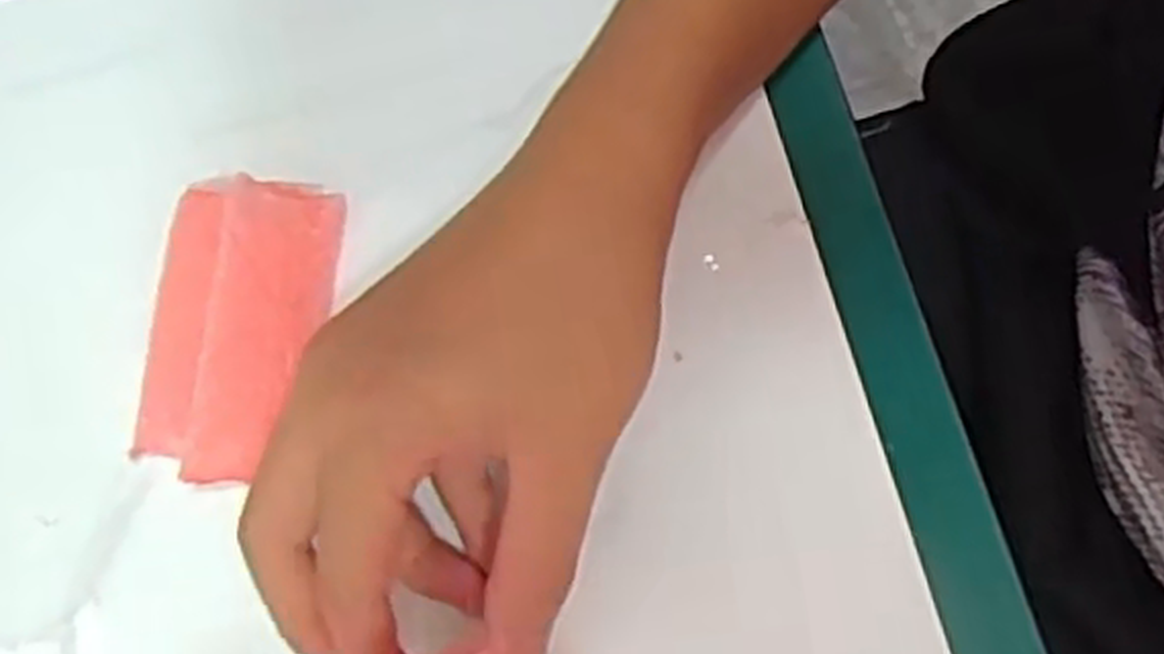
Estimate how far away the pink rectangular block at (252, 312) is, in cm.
34.0
